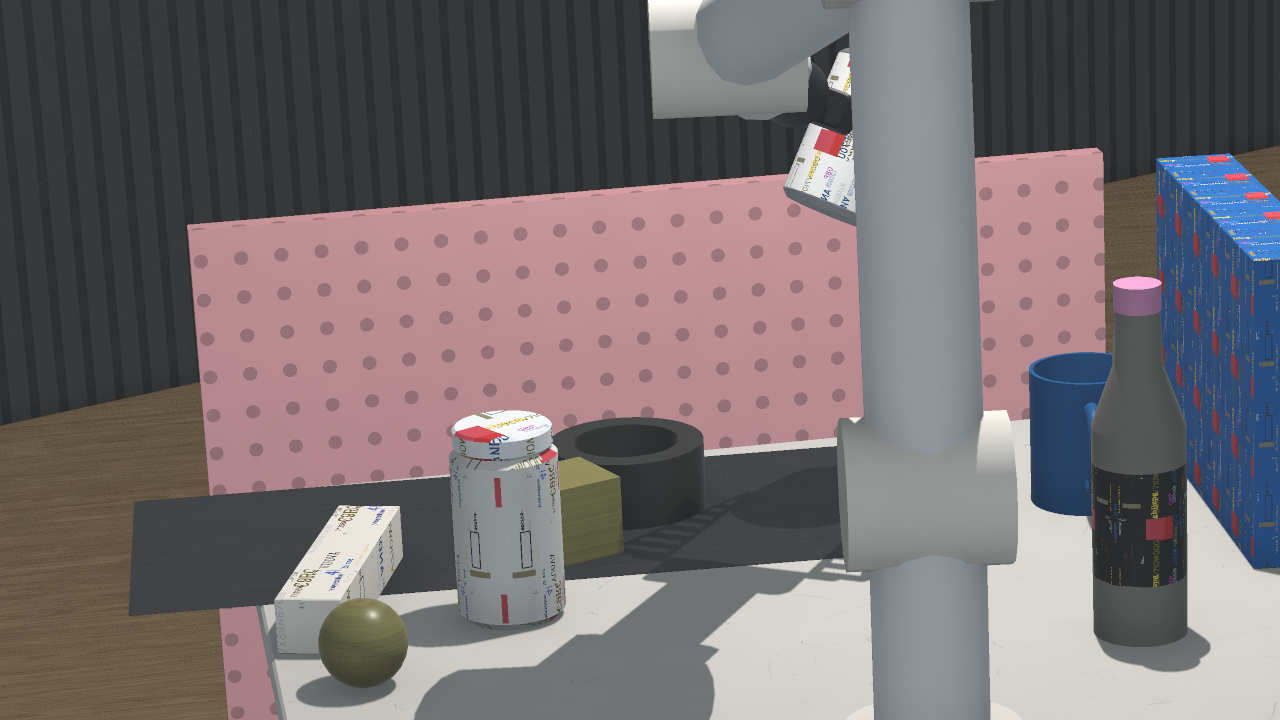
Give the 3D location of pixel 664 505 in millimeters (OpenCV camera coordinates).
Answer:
(17, 102, 2694)

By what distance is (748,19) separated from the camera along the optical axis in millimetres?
2258

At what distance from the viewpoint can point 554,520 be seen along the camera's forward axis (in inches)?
98.54

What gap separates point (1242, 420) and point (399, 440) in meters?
0.862

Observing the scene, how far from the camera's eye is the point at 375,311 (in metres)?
3.141

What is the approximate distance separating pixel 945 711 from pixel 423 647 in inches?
17.22

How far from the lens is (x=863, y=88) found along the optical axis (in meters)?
2.124

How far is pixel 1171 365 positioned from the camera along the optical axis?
276.8cm

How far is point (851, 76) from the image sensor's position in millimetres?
2141

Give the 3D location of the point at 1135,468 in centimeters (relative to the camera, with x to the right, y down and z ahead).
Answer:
(31.0, 6.8, 239.5)

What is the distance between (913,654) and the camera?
217.5 centimetres

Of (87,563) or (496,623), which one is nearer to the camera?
(496,623)

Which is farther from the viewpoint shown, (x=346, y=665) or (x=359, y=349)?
(x=359, y=349)

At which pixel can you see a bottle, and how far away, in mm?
(1139,483), 2397 mm

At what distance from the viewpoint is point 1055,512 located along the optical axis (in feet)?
8.805

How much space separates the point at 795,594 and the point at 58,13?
11.433 ft

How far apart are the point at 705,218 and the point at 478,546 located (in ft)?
2.397

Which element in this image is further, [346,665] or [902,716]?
[346,665]

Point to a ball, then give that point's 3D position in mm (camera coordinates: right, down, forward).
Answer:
(363, 642), at (-172, 176, 2392)
